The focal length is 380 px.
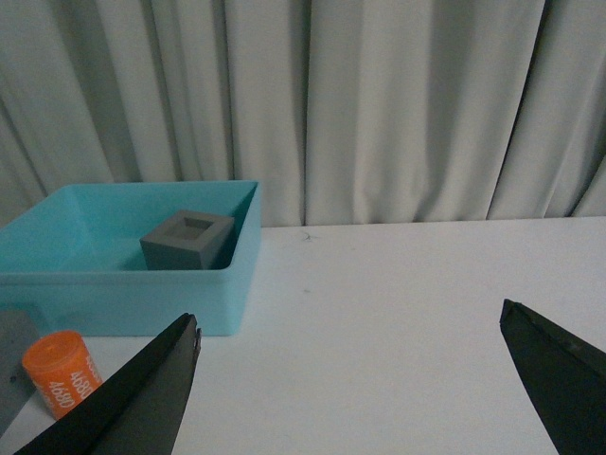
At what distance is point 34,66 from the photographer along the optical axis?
1.675ft

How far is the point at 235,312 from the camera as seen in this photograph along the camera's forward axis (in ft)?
1.439

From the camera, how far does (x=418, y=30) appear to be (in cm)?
50.8

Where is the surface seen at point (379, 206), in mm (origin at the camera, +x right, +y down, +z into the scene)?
(134, -46, 667)

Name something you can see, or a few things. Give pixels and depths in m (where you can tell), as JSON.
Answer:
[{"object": "box", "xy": [114, 294]}, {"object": "cylinder", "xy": [62, 372], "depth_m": 0.324}]

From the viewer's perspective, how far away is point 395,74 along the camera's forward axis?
1.771ft

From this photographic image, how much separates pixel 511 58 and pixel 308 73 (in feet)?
0.925

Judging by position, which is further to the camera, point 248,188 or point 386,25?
point 248,188

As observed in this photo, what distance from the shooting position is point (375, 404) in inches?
14.69

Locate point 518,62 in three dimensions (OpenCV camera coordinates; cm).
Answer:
(29.8, -23.5, 51.7)

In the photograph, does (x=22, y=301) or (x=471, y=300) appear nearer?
(x=22, y=301)

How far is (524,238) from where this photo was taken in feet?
2.058

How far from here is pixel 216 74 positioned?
0.526m

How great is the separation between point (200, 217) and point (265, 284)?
0.432 ft

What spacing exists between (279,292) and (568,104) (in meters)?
0.502

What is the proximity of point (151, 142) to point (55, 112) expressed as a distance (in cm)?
14.0

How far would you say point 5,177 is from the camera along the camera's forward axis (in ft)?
2.007

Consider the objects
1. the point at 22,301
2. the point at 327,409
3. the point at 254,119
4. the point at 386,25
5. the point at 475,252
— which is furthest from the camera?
the point at 475,252
